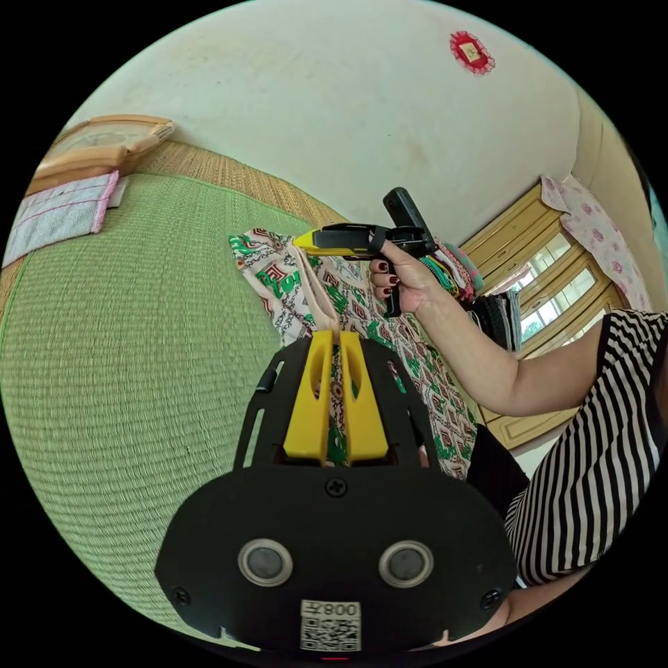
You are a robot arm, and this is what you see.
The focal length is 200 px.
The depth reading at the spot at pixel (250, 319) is 24.1 cm.
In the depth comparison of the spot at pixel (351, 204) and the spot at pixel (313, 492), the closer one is the spot at pixel (313, 492).
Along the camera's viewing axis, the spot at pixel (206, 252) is 23.7 cm out.
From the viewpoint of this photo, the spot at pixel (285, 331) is 25.8 cm away.
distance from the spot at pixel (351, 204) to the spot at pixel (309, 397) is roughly 106.4 cm
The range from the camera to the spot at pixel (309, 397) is 8.1 cm.
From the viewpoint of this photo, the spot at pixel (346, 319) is 39.7 cm away.
